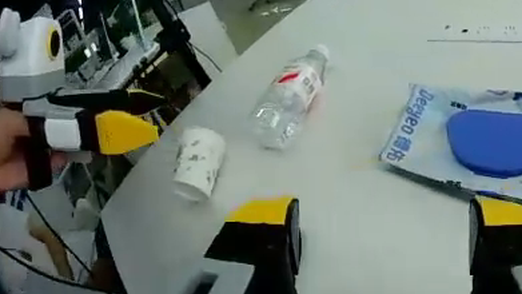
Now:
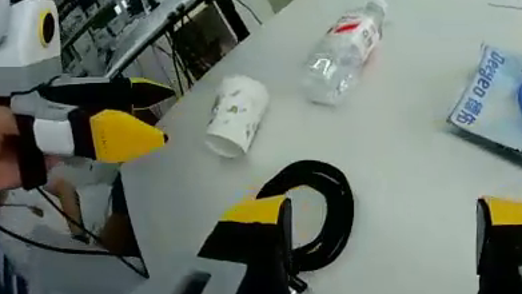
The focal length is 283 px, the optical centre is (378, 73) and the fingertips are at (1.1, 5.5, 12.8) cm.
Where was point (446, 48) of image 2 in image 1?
[382, 88]
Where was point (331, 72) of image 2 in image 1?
[276, 120]
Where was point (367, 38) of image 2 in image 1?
[309, 85]
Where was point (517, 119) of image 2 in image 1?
[445, 152]
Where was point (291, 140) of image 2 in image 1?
[248, 183]
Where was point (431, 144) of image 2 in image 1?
[368, 181]
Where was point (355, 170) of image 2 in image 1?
[304, 208]
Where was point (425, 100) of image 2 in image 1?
[363, 139]
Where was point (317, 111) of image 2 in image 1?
[267, 156]
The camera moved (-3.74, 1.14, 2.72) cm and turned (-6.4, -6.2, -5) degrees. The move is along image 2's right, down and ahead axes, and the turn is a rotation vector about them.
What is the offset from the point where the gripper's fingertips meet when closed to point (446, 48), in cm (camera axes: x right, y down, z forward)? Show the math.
Same point in image 1: (382, 88)
Lens distortion: small
Without the rotation = (382, 88) rotated by (6.4, 6.2, 5) degrees = (413, 58)
Parallax in x = 413 - 446 = -33 px
Pixels from centre = 413 - 378 = 35 px
Depth = (focal length * move right - pixels from centre * move ahead) / parallax = (283 * (-3.74) - 35 * 2.72) / (-33) = (-1058.42 - 95.2) / (-33) = -1153.62 / (-33) = 35.0 cm
Right of the camera ~ 8.7 cm
Down from the camera ~ -3.2 cm
From the fingertips = (right, down, depth) - fingertips = (8.7, -3.2, 35.0) - (1.1, 5.5, 12.8) = (7.6, -8.7, 22.2) cm
Is that point where the fingertips would close? no
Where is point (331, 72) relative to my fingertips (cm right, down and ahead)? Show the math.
Same point in image 1: (276, 120)
Lens distortion: too large to triangulate
Estimated depth ~ 30.6 cm
Right of the camera = (x - centre x) * depth / focal length = (331 - 378) * 30.6 / 283 = -5.1 cm
Down from the camera = (y - centre y) * depth / focal length = (72 - 73) * 30.6 / 283 = -0.1 cm
From the fingertips = (right, down, depth) - fingertips = (-5.1, -0.1, 30.6) - (1.1, 5.5, 12.8) = (-6.2, -5.6, 17.8) cm
Is that point where the fingertips would close? no
